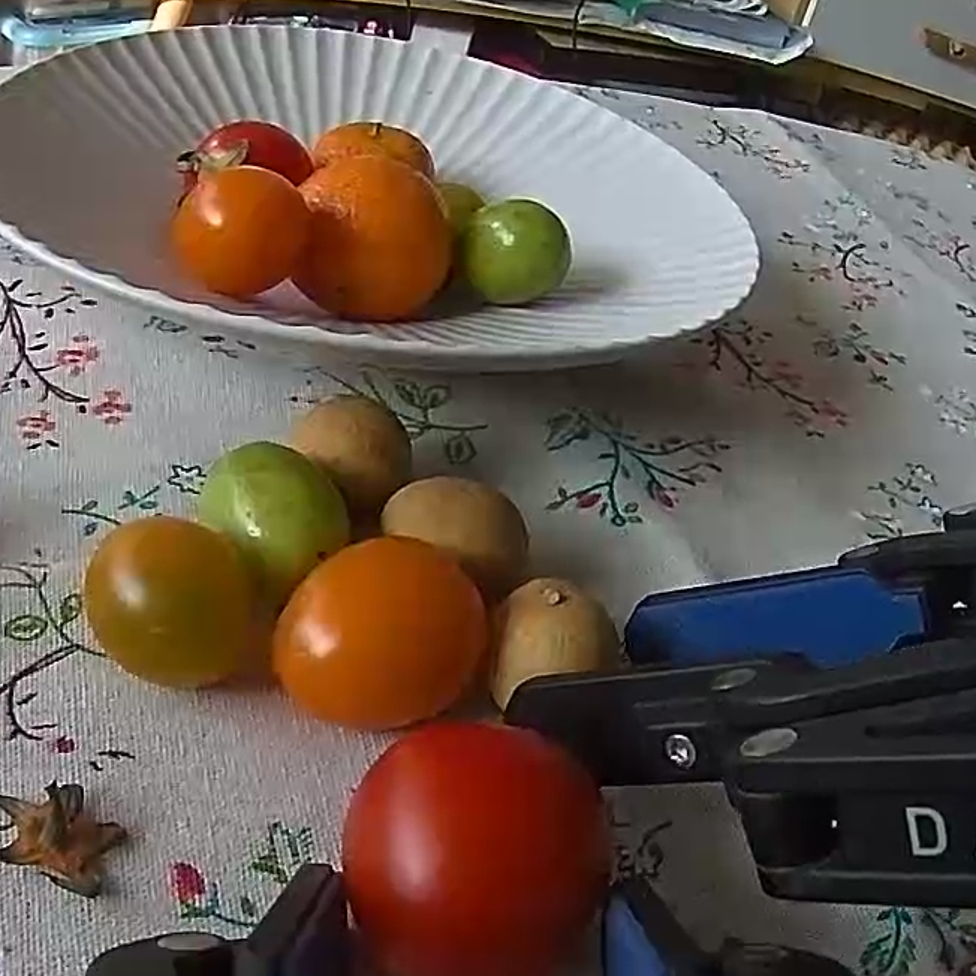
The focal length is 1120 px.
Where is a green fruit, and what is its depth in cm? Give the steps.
Position in the image: (273, 512)
Opposite edges: (235, 542), (323, 469)
Size in the image = √((323 − 235)² + (542 − 469)²) = 114 px
Physical size ≈ 2.1 cm
Depth = focal length × physical size ÷ size in the image = 1120 × 2.1 ÷ 114 = 20.6 cm
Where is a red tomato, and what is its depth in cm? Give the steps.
Position in the image: (476, 861)
Opposite edges: (342, 863), (608, 863)
Size in the image = 608 − 342 = 266 px
Physical size ≈ 3.5 cm
Depth = focal length × physical size ÷ size in the image = 1120 × 3.5 ÷ 266 = 14.7 cm
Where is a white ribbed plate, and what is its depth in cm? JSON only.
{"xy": [626, 216], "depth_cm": 30.3}
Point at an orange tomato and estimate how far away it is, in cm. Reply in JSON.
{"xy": [379, 629], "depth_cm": 17.9}
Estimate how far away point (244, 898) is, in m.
0.165
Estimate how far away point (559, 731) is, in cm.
16.9
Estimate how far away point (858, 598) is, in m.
0.180
